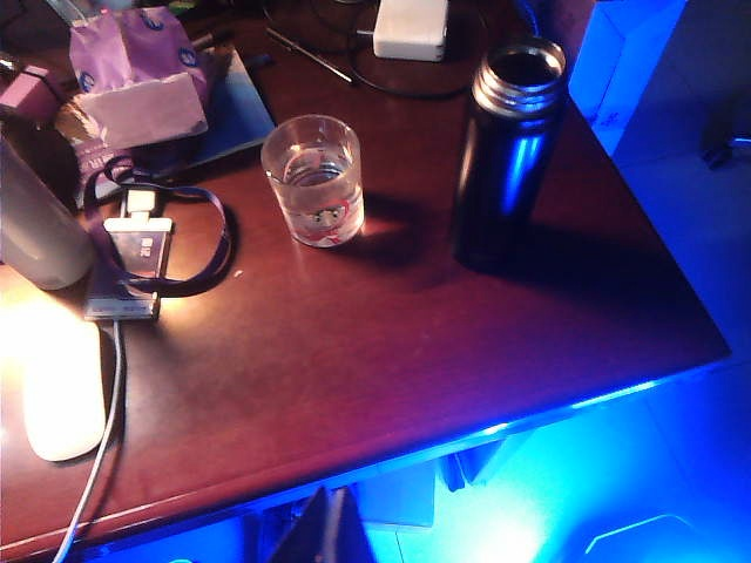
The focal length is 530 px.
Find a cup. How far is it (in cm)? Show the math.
Location: (311, 153)
Edges: (295, 117), (346, 240)
Apparent span = √((346 - 295)² + (240 - 117)²) = 133 px
Real span ≈ 11.6 cm
Depth = focal length × real span / apparent span = 530 × 11.6 / 133 = 46.2 cm
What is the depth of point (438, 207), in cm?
51.0
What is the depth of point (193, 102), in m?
0.50
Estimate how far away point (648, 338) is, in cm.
44.0
